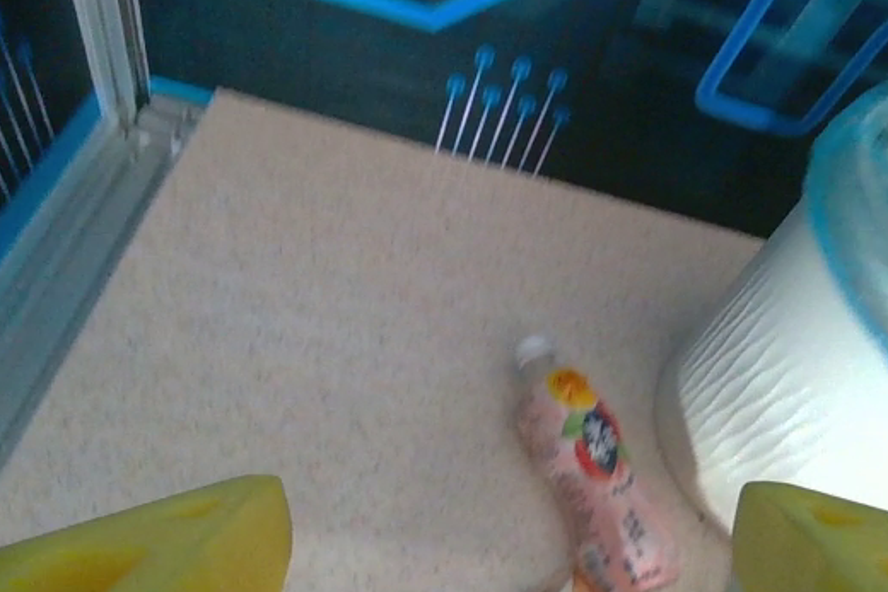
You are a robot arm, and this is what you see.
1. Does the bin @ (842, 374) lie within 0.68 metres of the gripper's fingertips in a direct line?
Yes
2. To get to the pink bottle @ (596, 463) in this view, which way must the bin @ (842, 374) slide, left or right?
left
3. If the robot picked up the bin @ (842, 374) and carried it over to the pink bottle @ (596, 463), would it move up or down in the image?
down
